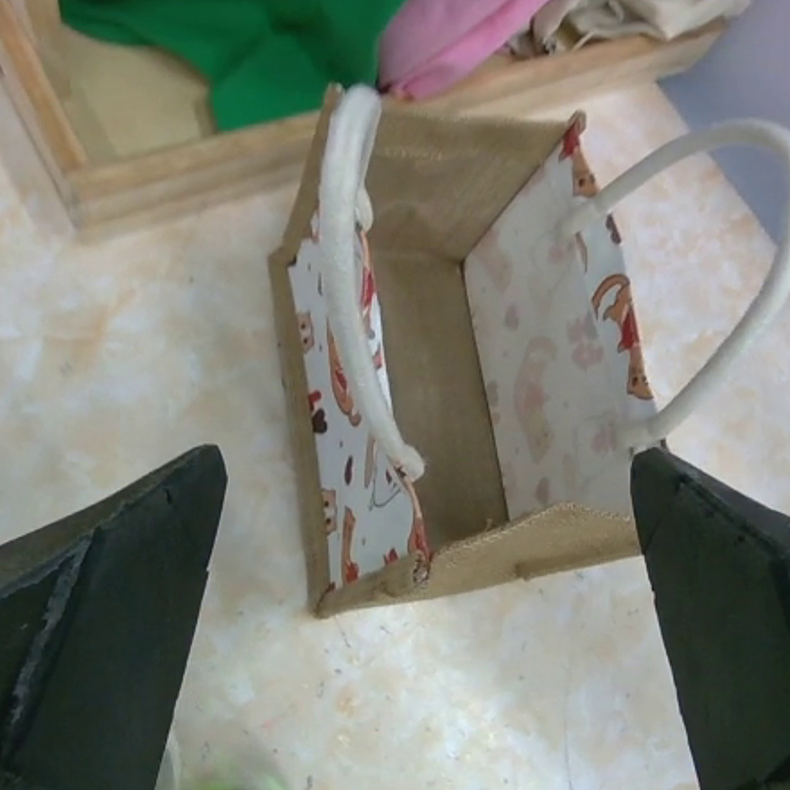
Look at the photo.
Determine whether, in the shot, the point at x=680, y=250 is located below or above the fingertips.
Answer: above
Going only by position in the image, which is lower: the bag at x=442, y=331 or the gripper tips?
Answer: the gripper tips
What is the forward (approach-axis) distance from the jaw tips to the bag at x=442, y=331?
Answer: ~9.4 inches
